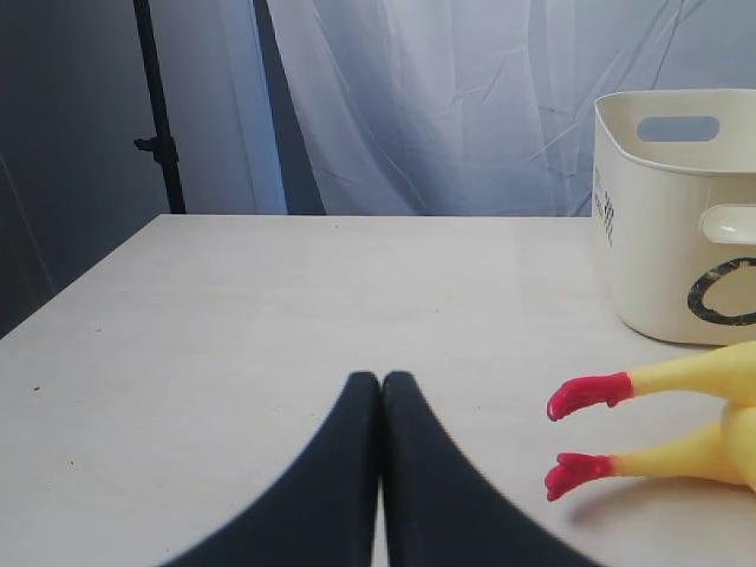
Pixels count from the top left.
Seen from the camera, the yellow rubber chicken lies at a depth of 31.7 cm.
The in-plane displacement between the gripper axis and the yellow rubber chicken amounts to 18.2 cm to the right and 13.8 cm down.
